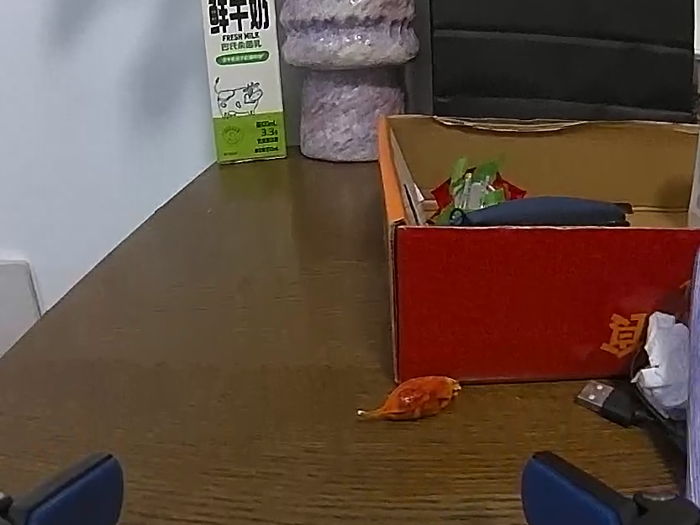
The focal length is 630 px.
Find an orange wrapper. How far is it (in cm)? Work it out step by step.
Pixel: (414, 399)
Edge pixels: (358, 413), (459, 388)
Span in the image = √((459 - 358)² + (413 - 388)²) = 104 px
True span ≈ 4.2 cm
Distance = focal length × true span / span in the image = 630 × 4.2 / 104 = 25.4 cm
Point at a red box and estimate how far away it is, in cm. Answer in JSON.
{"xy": [489, 304], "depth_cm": 23.8}
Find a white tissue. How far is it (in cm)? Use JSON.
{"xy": [662, 384], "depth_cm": 21.2}
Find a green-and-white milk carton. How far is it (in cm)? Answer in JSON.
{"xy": [242, 65], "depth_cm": 59.3}
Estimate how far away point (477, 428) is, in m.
0.236
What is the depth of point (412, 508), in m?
0.201
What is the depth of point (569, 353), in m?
0.247
